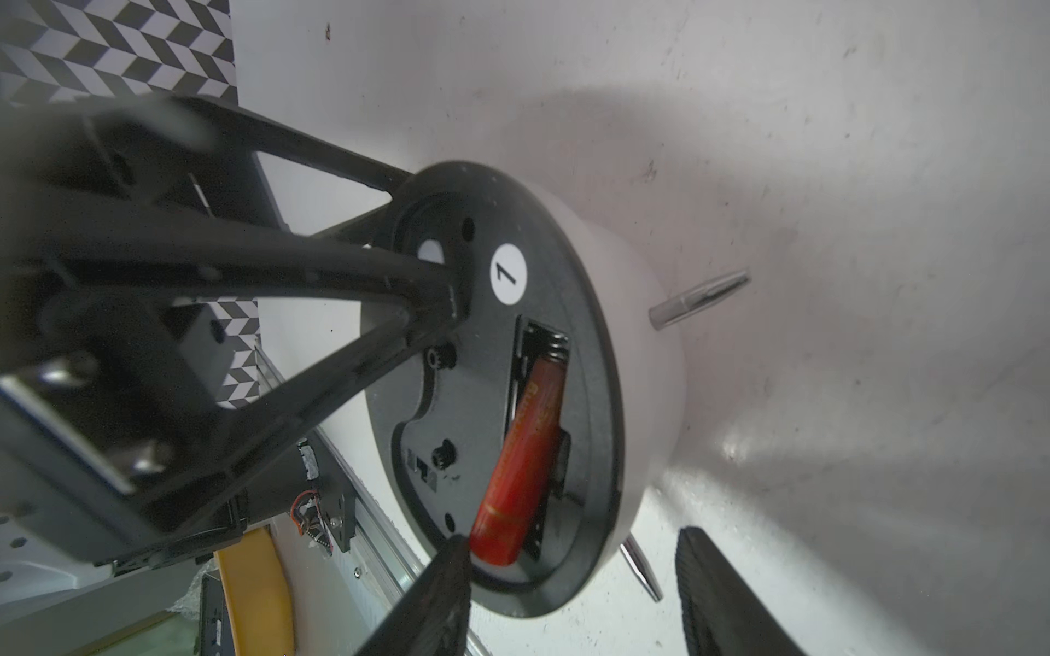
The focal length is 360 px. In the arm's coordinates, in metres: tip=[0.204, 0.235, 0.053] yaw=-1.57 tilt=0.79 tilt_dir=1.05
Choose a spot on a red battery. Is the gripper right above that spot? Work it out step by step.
Red battery: pixel (523, 455)
Going straight down, the gripper lands at: (551, 551)
Error right in the picture ≈ -0.004 m
Error up in the picture ≈ 0.025 m
Picture right, in the arm's axes = (cos(yaw), sin(yaw)) = (cos(-1.57), sin(-1.57)) = (0.001, -1.000)
Picture up, in the arm's axes = (-sin(yaw), cos(yaw)) = (1.000, 0.001)
Move = error right × picture right + error up × picture up = -0.004 × (0.001, -1.000) + 0.025 × (1.000, 0.001) = (0.025, 0.004) m
Target = tip + move = (0.204, 0.235) + (0.025, 0.004) = (0.229, 0.239) m
Length of the move = √(0.025² + 0.004²) = 0.025 m
Lined up (within 0.02 m)? 0.025 ≥ 0.02, so no
